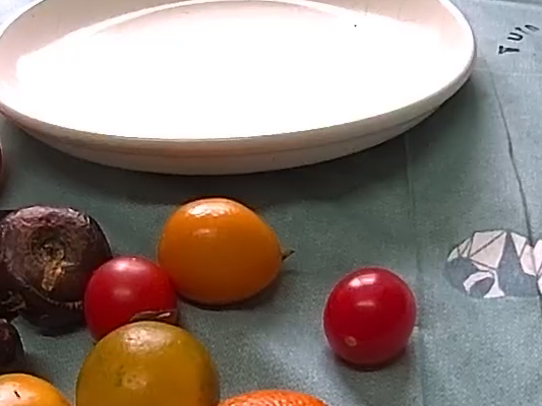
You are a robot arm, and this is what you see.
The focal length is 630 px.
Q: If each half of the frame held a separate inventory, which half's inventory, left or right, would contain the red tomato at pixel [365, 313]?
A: right
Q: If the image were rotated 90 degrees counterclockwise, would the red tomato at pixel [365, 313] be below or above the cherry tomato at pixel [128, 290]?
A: above
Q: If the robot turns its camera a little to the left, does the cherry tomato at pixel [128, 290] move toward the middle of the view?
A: yes
